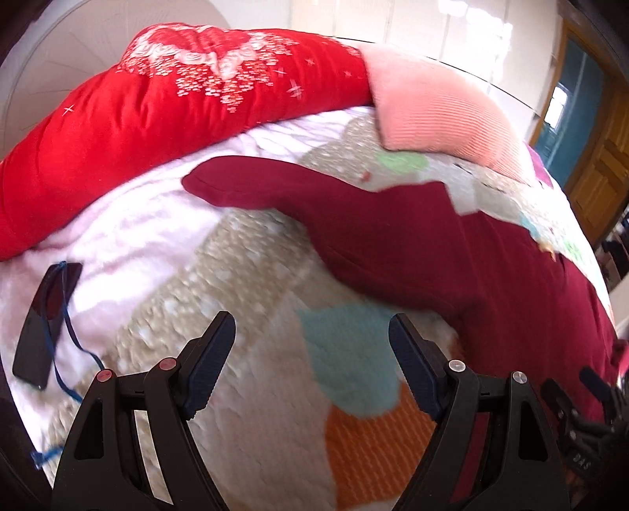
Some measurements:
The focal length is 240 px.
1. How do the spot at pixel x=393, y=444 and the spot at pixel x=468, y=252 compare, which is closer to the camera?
spot at pixel x=393, y=444
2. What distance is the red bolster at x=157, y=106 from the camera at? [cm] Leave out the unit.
20.9
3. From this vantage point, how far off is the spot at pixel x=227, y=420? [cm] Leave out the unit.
12.2
